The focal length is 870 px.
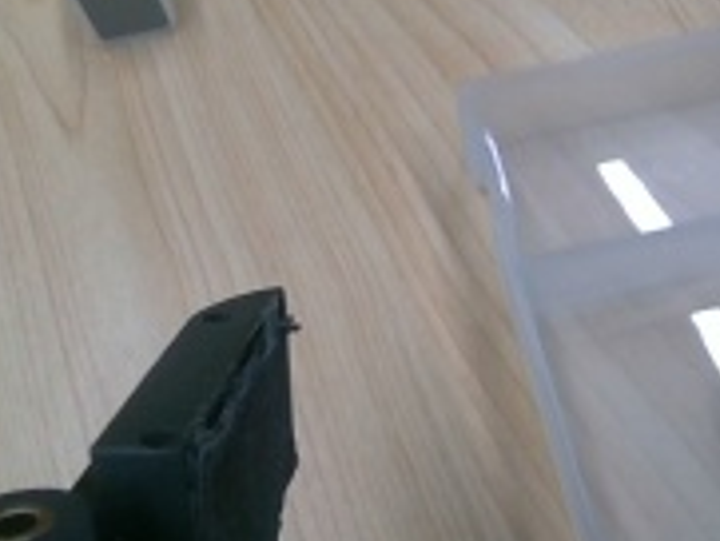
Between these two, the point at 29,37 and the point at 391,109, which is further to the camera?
the point at 29,37

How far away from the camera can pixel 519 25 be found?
0.20 m

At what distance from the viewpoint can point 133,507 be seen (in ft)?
0.23

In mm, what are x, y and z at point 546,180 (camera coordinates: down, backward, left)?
(-19, -178, -39)

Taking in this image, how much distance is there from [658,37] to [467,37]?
44mm

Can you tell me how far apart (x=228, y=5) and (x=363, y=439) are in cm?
11.8

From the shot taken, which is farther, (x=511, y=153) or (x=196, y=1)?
(x=196, y=1)

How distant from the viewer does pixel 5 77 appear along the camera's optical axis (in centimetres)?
21.6

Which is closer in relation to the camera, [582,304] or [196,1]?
[582,304]

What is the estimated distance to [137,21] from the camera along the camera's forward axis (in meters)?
0.21

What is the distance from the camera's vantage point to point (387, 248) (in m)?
0.18

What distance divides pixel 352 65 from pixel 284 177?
34 millimetres

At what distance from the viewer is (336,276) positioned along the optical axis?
175 millimetres

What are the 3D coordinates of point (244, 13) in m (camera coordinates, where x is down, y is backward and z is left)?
(-0.062, -0.215, 0.027)

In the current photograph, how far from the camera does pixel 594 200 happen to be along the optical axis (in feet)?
0.57

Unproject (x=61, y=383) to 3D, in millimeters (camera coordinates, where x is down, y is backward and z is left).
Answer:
(22, -172, 56)

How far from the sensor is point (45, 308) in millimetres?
181

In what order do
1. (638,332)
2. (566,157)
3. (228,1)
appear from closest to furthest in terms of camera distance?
1. (638,332)
2. (566,157)
3. (228,1)

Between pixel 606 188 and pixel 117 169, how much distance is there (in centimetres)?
10.6

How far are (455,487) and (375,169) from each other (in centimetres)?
7.1

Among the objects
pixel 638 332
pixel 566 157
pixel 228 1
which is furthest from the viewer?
pixel 228 1

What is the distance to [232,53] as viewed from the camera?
0.686ft

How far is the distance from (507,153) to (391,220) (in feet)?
0.10
